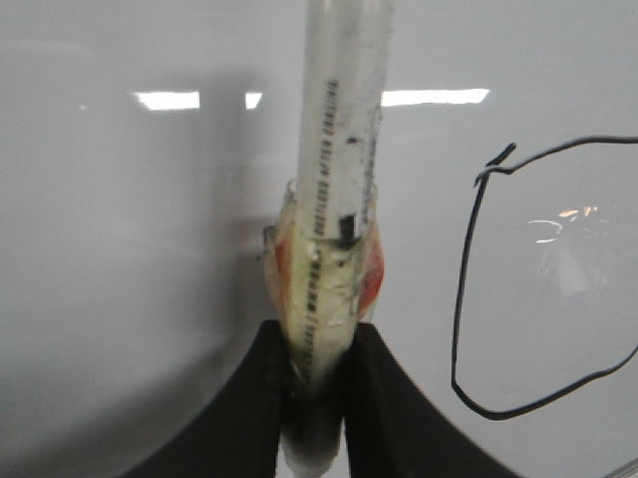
Q1. what depth is the point at (447, 20) at
Roughly is fine. Use a full sentence.
A1. Relative to the camera, the point at (447, 20) sits at a depth of 15cm.

Q2. Give me the range from the camera to the point at (261, 65). Roughly is fine. Use a full sentence.
A2. In this image, the depth of the point at (261, 65) is roughly 12cm.

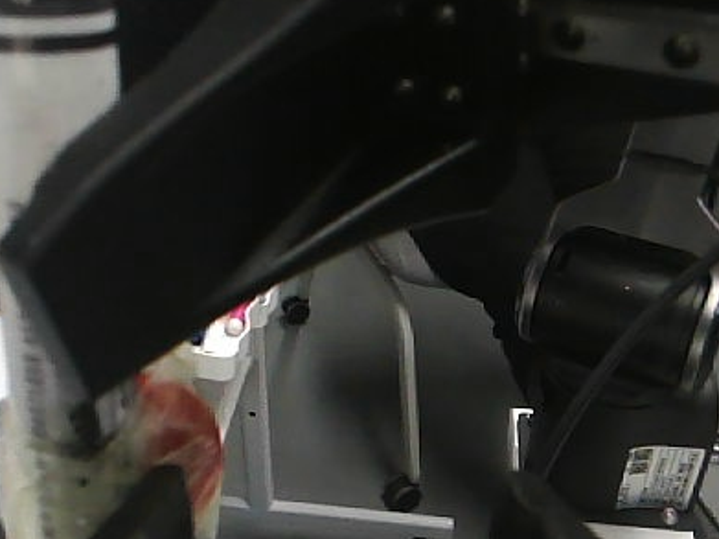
Q3. what depth is the point at (201, 197) at
Roughly is fine. Use a full sentence.
A3. Relative to the camera, the point at (201, 197) sits at a depth of 10cm.

Q4. Give me the range from the camera to the point at (648, 427). Roughly is fine. Use a full sentence.
A4. In this image, the depth of the point at (648, 427) is roughly 47cm.

